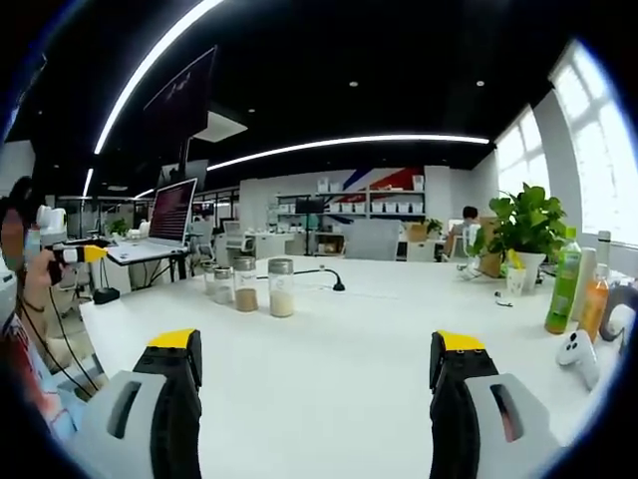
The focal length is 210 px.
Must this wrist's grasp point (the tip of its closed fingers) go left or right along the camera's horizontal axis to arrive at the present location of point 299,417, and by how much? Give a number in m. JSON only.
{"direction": "left", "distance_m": 0.030}

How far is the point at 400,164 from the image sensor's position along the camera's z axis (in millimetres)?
4945

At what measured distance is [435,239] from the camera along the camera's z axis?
278.3 centimetres

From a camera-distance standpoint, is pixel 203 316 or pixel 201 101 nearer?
pixel 203 316

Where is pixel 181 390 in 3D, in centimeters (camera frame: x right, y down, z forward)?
(-4.9, 5.5, 4.9)

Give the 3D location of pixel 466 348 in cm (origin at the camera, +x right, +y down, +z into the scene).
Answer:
(7.1, 5.3, 7.1)

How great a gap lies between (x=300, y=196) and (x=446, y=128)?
388.2 cm

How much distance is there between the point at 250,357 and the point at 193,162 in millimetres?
2046

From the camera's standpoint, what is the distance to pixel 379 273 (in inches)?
33.75

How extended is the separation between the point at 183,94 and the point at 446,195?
211.96 inches

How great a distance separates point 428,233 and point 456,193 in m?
2.56

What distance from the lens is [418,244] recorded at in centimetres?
262.6

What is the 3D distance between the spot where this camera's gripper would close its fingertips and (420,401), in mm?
176

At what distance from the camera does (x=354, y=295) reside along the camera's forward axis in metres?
0.58

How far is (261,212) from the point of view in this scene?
18.519 feet

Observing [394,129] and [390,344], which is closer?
[390,344]

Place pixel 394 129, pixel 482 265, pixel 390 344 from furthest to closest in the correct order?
pixel 394 129 > pixel 482 265 > pixel 390 344

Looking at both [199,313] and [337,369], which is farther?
[199,313]

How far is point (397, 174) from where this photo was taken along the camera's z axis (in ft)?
16.26

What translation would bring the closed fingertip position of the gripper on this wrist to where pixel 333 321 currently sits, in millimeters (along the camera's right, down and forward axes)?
(22, 118, 287)

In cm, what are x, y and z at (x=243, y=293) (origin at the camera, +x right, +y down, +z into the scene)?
(-16.7, 12.5, 44.5)

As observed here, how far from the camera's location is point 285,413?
165mm

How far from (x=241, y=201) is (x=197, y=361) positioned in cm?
605.8

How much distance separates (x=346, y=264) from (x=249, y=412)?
934 mm

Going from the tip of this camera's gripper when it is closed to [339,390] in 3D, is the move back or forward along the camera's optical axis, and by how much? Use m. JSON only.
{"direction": "forward", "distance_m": 0.081}

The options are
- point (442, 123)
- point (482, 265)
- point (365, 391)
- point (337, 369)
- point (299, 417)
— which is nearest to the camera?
point (299, 417)

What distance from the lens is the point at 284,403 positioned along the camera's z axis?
0.596 ft
